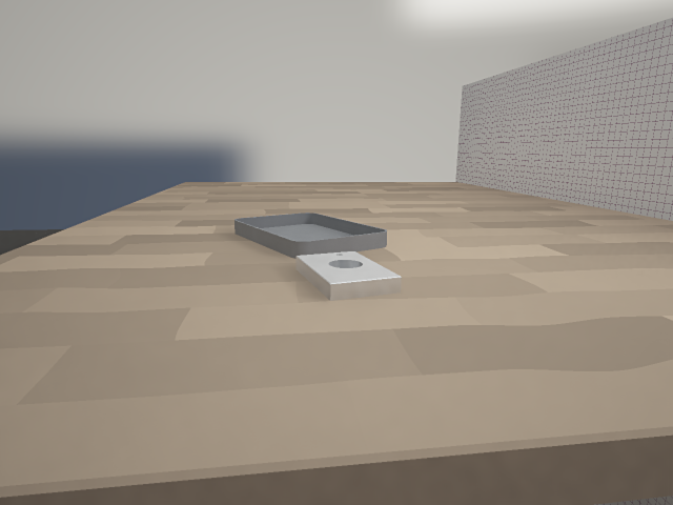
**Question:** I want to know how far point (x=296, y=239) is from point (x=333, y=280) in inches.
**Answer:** 7.4

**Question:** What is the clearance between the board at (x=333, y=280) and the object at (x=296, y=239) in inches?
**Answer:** 1.2

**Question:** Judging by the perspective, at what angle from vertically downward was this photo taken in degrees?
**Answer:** 77

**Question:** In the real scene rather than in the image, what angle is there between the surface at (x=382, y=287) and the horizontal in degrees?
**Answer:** 90

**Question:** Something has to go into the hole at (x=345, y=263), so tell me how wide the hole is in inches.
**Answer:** 1.0

